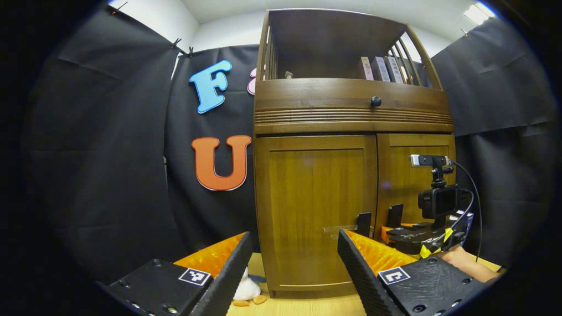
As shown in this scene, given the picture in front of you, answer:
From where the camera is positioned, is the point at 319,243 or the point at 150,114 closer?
the point at 319,243

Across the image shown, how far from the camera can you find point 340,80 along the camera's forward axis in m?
0.366

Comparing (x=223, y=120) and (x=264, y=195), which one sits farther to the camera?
(x=223, y=120)

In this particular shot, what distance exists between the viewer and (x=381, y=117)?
347 mm

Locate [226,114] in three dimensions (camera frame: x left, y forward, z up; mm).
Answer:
(279, 846, 249)

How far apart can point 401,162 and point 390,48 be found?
2.251 feet

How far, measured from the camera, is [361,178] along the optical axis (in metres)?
0.353

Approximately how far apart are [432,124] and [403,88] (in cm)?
13.5

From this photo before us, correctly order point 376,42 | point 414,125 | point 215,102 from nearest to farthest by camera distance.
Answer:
1. point 414,125
2. point 376,42
3. point 215,102

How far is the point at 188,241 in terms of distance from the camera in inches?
31.54

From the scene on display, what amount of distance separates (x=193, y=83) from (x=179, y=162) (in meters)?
0.497

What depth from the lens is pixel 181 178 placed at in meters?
0.791

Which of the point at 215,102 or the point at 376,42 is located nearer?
the point at 376,42

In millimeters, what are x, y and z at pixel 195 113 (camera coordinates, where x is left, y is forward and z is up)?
(451, 826, 261)

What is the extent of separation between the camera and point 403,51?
1.646 feet

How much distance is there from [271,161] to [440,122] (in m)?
0.461

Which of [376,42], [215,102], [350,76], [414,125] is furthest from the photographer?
[215,102]

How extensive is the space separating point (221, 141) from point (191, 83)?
0.433 m

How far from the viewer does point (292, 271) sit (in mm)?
372

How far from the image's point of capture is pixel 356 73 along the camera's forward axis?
2.237ft

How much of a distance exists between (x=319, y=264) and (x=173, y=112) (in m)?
0.964

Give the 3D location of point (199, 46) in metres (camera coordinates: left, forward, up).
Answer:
(0.585, 0.888, 0.850)

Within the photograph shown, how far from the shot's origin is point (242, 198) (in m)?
0.837
